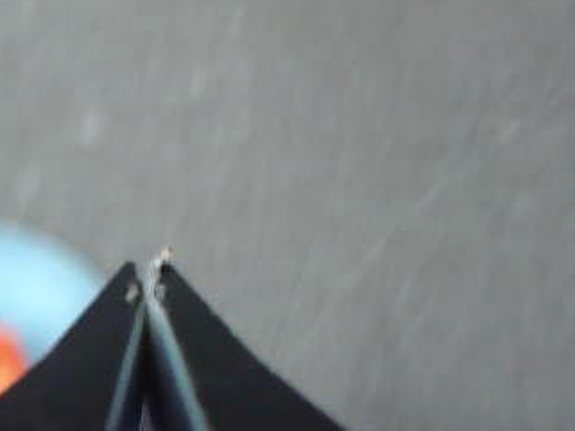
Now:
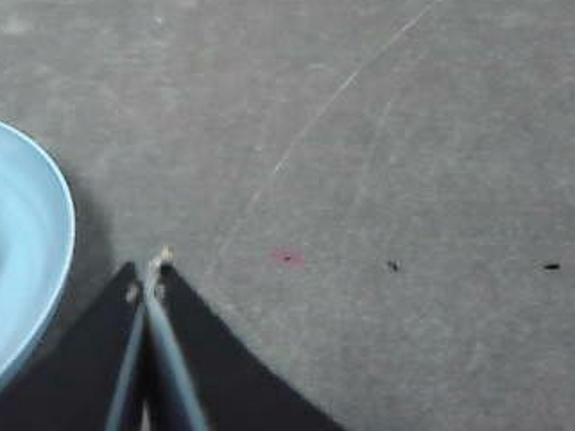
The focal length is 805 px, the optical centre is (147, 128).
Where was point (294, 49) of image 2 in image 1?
[340, 195]
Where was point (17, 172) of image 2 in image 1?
hidden
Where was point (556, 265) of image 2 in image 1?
out of view
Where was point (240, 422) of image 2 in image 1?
on the gripper
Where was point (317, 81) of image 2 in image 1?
[357, 238]
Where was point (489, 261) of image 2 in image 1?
out of view
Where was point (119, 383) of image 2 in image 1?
on the gripper
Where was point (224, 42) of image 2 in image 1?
[279, 176]
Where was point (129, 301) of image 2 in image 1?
on the gripper
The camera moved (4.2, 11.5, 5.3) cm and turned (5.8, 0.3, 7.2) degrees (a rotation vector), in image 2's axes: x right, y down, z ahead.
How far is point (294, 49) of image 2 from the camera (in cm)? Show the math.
Match in image 1: (340, 195)
Lens distortion: small
With the camera's turn undone = (340, 195) rotated by (-5.8, -0.3, -7.2) degrees = (350, 253)
Parallax in y = 253 - 49 = 204 px
Pixels from centre = 253 - 128 = 125 px
Depth = (focal length * move down - pixels from centre * move ahead) / parallax = (805 * 11.5 - 125 * 5.3) / 204 = (9257.5 - 662.5) / 204 = 8595 / 204 = 42.1 cm
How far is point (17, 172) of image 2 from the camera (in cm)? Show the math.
Match in image 1: hidden, so can't triangulate
Estimated depth ≈ 33.3 cm
